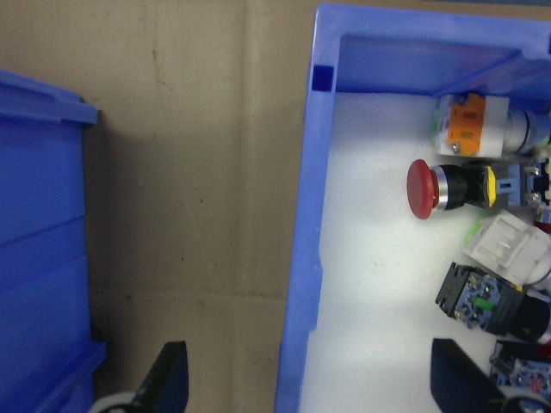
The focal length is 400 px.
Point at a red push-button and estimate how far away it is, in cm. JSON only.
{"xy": [427, 188], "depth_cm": 23.8}
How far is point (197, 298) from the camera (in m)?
0.31
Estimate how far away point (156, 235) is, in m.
0.31
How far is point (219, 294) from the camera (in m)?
0.31
